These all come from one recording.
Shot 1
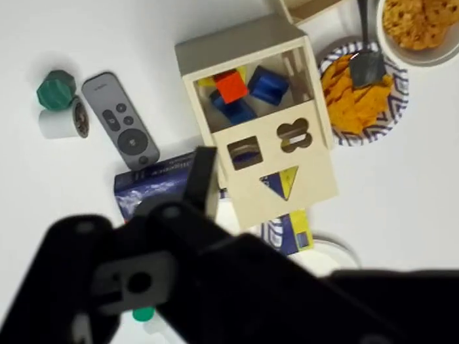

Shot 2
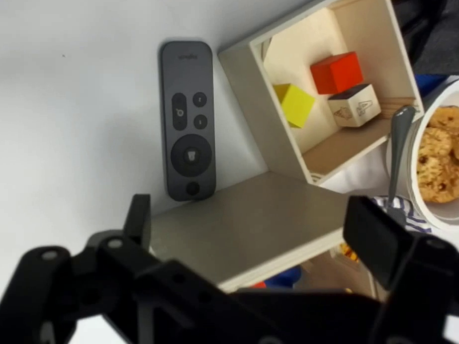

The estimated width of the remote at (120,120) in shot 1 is 0.047 meters.
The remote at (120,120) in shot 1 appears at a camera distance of 0.629 meters.
